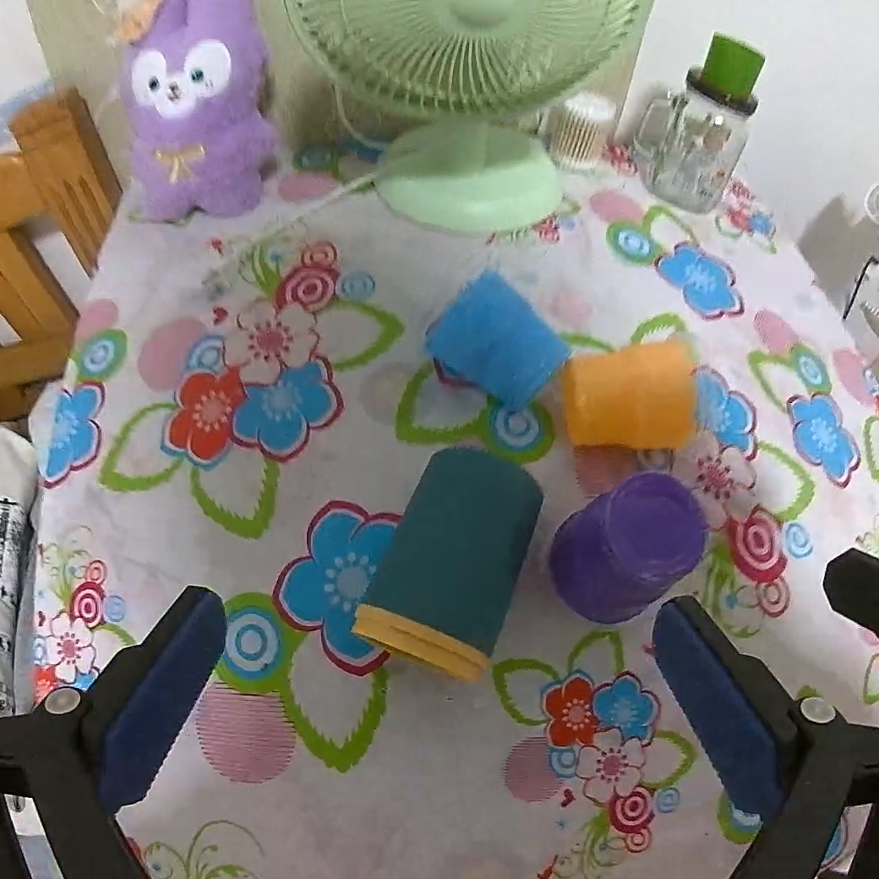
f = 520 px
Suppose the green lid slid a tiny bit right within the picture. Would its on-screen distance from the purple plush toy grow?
yes
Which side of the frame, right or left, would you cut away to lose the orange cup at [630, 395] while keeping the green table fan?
right
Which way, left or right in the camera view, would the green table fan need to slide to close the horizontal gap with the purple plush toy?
left
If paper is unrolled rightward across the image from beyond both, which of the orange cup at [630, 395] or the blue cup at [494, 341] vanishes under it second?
the orange cup
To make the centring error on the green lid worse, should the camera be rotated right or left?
left
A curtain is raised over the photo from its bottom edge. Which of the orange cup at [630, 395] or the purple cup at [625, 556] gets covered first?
the purple cup
